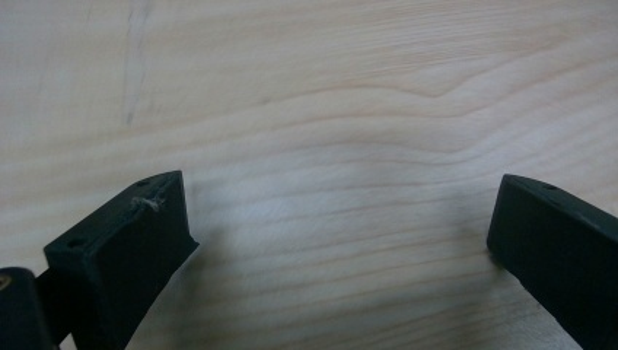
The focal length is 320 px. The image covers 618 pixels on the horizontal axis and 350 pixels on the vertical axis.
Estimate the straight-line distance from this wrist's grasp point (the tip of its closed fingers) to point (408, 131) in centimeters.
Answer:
3.7

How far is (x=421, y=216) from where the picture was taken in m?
0.10

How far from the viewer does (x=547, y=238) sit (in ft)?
0.22

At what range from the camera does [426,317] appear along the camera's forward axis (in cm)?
9.0

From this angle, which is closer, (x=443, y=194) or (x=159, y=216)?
(x=159, y=216)

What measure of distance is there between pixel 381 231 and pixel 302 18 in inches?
4.20

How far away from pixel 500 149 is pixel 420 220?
1.62 inches

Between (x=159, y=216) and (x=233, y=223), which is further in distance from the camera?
(x=233, y=223)

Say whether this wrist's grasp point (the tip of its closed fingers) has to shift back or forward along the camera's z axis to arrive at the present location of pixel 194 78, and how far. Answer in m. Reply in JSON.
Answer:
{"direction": "forward", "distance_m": 0.023}

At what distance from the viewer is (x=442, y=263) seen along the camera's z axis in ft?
0.32

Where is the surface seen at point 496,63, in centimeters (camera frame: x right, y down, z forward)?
(7.7, -4.6, 12.9)

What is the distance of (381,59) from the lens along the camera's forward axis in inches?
5.30

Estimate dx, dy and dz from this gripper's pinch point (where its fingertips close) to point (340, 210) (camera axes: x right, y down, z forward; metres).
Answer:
(0.001, 0.004, -0.007)

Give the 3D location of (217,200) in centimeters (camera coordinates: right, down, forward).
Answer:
(-3.2, 0.9, 11.1)

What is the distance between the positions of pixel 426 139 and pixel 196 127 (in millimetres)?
88

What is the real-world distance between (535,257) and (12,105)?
0.20 meters

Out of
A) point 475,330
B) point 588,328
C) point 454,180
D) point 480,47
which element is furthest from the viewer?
point 480,47

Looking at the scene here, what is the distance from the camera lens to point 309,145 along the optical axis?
118 millimetres

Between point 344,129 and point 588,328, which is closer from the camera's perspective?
point 588,328

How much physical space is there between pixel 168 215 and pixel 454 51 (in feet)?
0.42

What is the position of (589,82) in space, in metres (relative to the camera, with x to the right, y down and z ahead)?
(0.109, -0.036, 0.122)

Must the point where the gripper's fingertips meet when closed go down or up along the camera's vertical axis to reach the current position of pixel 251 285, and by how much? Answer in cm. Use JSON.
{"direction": "down", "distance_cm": 2.6}

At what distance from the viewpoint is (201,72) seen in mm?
138

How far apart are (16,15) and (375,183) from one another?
0.20 metres

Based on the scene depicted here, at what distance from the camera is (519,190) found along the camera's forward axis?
7.1 cm

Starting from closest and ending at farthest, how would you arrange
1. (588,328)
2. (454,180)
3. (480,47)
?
(588,328) < (454,180) < (480,47)

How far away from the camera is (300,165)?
115mm
